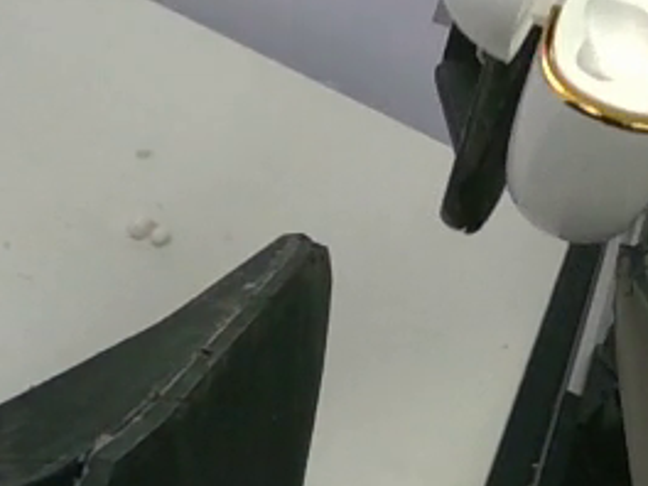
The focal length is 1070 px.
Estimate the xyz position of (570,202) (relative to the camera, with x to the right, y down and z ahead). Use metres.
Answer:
(0.033, -0.005, 0.137)

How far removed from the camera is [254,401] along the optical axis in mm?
113

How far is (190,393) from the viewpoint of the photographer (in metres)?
0.095

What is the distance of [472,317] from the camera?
2.554ft

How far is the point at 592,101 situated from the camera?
125 mm

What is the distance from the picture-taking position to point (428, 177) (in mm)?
881

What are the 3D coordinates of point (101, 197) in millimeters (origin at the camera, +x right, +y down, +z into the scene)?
(-149, -33, 766)

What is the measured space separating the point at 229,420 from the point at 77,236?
649mm

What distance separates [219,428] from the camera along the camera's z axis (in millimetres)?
101

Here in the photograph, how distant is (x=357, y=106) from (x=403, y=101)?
5.3cm

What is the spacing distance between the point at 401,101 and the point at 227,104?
0.167 m

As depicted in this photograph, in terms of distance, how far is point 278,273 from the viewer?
130 mm

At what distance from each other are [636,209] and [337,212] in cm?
68.4

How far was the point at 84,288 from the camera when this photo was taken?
70.7cm

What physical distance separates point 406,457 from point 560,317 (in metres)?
0.196

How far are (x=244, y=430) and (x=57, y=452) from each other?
30 mm

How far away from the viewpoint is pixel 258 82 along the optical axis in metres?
0.908

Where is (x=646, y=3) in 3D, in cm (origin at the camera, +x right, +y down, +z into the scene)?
(4.3, -3.2, 13.7)
